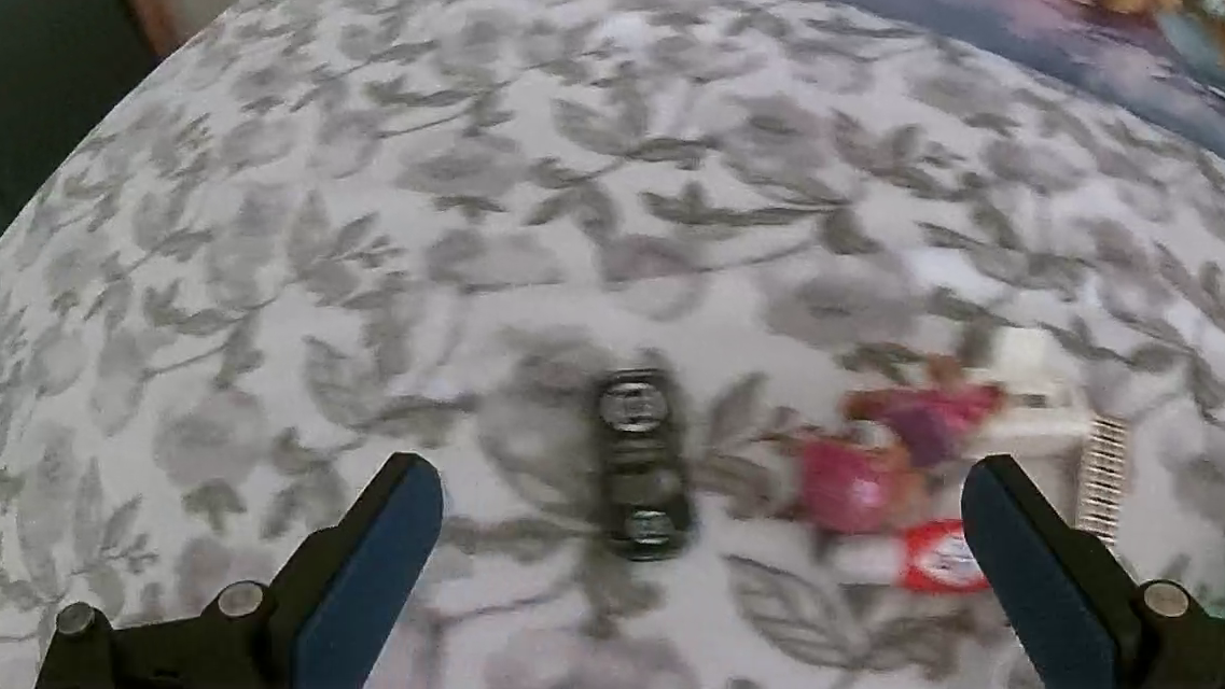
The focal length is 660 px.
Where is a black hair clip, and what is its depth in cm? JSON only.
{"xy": [641, 466], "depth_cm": 22.2}
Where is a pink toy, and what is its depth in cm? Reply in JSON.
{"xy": [845, 475], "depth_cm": 21.1}
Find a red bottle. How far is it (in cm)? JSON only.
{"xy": [936, 556], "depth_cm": 20.8}
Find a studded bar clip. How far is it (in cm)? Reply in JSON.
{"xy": [1101, 472], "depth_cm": 22.9}
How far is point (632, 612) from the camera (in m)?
0.214
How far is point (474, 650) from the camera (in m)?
0.201
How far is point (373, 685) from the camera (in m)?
0.188
